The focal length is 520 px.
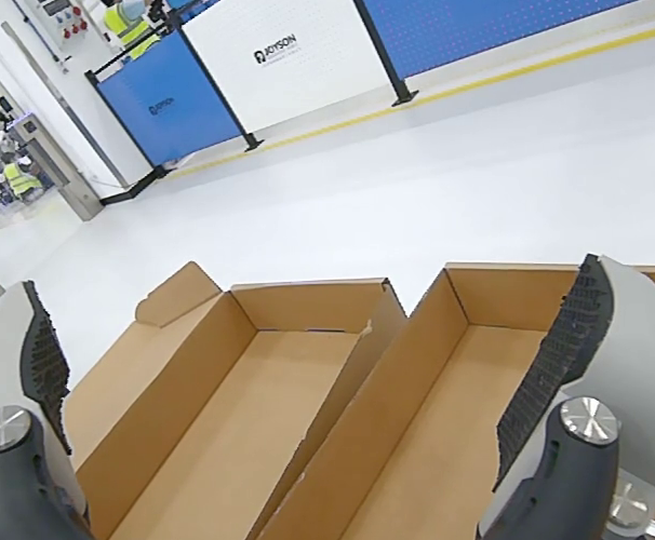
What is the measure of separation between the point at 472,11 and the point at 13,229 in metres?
4.29

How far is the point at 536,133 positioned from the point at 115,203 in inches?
147.49

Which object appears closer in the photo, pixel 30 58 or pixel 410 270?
pixel 410 270

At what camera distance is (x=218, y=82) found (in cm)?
366.3

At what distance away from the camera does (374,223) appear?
2.14 meters

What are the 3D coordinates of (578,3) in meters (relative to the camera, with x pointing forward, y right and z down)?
(2.503, 1.189, -1.273)

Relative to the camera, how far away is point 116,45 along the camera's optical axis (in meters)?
3.99

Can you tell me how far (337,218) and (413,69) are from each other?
50.68 inches

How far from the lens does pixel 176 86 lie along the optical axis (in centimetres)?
382.1

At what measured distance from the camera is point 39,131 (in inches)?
164.27

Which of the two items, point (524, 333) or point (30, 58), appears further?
point (30, 58)

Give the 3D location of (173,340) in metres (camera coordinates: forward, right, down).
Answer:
(0.592, -0.188, 0.087)

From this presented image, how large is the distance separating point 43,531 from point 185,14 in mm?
4102

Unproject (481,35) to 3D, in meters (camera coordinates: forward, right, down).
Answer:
(2.792, 0.784, -1.240)

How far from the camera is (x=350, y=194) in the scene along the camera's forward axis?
8.050 feet

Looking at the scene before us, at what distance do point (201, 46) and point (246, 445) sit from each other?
358.0 centimetres

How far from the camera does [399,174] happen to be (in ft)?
7.74

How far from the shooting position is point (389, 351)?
39.5cm

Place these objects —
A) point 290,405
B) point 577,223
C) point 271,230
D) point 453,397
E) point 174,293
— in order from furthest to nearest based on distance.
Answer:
point 271,230, point 577,223, point 174,293, point 290,405, point 453,397

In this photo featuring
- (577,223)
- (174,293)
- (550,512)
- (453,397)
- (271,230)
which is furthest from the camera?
(271,230)

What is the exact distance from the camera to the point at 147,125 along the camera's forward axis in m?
4.21

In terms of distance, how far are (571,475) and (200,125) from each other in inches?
166.75
